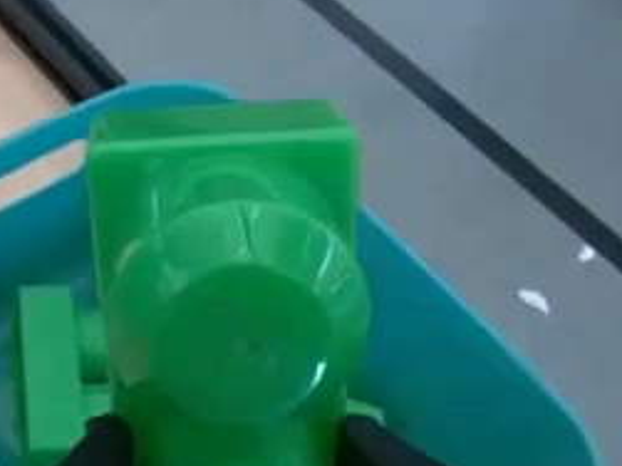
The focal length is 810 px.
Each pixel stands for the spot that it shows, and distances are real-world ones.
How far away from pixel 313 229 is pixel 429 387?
0.19 metres

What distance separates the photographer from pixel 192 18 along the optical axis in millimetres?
1670

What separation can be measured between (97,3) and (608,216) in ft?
3.50

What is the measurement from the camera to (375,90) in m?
1.68

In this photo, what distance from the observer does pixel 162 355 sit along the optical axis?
0.08 meters

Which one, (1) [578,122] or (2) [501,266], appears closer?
(2) [501,266]

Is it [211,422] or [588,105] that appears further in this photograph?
[588,105]

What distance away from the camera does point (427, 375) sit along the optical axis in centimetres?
26.6

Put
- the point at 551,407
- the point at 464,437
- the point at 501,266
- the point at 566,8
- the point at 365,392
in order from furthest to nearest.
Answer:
the point at 566,8
the point at 501,266
the point at 365,392
the point at 464,437
the point at 551,407

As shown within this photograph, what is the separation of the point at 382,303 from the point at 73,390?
0.10m

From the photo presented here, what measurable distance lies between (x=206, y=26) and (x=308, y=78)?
0.771 ft

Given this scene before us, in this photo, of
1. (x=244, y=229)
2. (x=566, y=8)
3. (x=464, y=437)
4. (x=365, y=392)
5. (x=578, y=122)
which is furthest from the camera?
(x=566, y=8)

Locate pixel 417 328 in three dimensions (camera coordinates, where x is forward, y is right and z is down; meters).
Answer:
(0.263, 0.032, 0.031)

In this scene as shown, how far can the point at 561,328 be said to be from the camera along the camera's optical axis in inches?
56.58

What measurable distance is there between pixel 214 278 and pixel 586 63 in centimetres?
193.4

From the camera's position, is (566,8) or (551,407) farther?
(566,8)

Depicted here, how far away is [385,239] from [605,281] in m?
1.36

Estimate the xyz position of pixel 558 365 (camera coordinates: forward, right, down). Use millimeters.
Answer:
(1389, 392, 220)

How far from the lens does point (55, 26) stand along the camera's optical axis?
362 mm

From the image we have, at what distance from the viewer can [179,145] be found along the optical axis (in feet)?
0.30

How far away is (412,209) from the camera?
1513 mm

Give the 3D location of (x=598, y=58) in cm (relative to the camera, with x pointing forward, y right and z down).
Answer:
(190.9, 59.7, -36.7)

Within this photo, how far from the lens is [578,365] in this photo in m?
1.40
